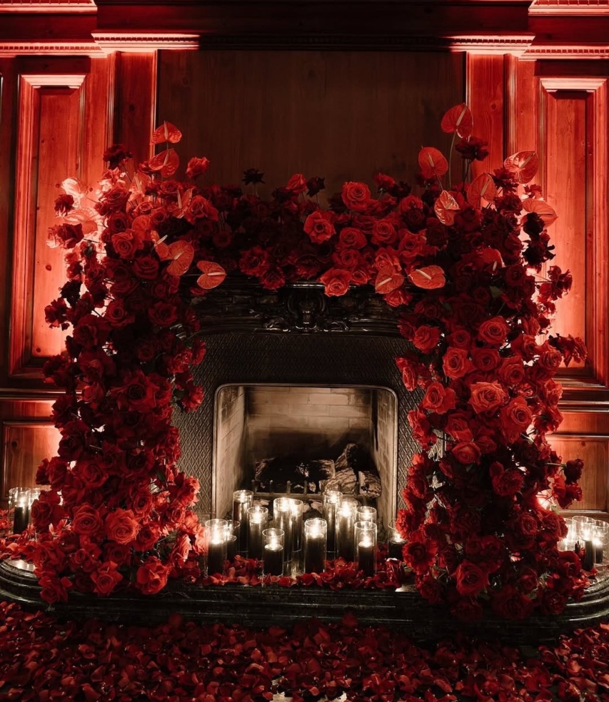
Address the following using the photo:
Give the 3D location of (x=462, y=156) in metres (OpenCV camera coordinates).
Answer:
(0.68, -0.84, 2.15)

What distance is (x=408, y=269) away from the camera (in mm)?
2008

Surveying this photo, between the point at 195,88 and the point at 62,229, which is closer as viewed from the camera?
the point at 62,229

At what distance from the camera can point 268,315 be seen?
91.8 inches

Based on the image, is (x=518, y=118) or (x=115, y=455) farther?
(x=518, y=118)

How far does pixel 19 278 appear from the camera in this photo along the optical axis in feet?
9.28

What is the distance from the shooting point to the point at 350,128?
2.59 m

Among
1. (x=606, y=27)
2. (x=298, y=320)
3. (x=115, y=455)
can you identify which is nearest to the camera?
(x=115, y=455)

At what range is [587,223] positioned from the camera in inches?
108

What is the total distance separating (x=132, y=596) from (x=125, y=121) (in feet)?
7.62

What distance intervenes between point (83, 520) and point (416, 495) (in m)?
1.31

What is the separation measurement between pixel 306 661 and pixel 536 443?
1222 millimetres

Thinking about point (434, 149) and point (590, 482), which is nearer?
point (434, 149)

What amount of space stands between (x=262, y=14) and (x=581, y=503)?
3.15 metres

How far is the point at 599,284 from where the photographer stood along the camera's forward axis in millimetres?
2758

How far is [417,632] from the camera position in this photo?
77.5 inches

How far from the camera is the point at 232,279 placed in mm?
2277

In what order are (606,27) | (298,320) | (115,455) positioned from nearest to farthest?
(115,455) < (298,320) < (606,27)

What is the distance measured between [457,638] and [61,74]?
136 inches

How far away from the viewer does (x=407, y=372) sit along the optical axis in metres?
2.14

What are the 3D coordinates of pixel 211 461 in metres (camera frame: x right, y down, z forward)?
(-0.49, 0.58, 2.62)

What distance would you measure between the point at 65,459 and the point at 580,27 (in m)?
3.43

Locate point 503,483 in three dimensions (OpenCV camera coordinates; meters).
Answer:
(0.74, 0.49, 1.83)
